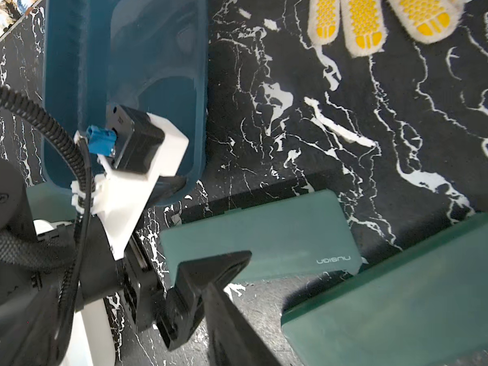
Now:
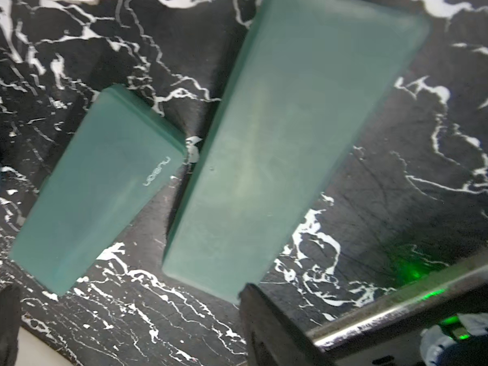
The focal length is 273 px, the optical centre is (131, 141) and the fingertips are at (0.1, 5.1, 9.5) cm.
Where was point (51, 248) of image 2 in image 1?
[199, 252]
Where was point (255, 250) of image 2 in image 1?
out of view
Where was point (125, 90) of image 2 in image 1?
[336, 199]
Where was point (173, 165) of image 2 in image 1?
[349, 264]
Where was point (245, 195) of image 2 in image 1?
[382, 323]
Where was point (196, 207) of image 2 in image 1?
[342, 303]
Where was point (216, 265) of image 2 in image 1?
[332, 354]
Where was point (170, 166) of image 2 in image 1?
[346, 263]
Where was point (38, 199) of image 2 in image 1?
[215, 217]
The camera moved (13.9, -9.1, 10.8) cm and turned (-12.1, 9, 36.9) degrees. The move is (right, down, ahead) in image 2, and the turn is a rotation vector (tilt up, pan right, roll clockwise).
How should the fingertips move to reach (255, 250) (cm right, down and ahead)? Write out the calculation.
Same point in image 1: out of view, so can't triangulate
Depth ≈ 18.3 cm
Right of the camera ≈ 8.3 cm
Down from the camera ≈ 6.8 cm
Offset = (right, down, depth) − fingertips = (8.3, 6.8, 18.3) − (0.1, 5.1, 9.5) = (8.2, 1.7, 8.8) cm
Between the fingers? no
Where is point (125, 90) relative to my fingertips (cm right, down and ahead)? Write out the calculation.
Same point in image 1: (336, 199)
Lens distortion: small
Corrected for the turn = (336, 199) rotated by (12.1, -9, -36.9) degrees = (259, 30)
Shift in x = 259 − 125 = 134 px
Pixels from centre = 259 − 131 = 128 px
Depth = (focal length × move right − pixels from centre × move ahead) ÷ shift = (273 × 13.9 − 128 × 10.8) ÷ 134 = (3794.7 − 1382.4) ÷ 134 = 2412.3 ÷ 134 = 18.0 cm
Right of the camera ≈ -0.4 cm
Down from the camera ≈ -3.1 cm
Offset = (right, down, depth) − fingertips = (-0.4, -3.1, 18.0) − (0.1, 5.1, 9.5) = (-0.5, -8.2, 8.5) cm
Between the fingers? no
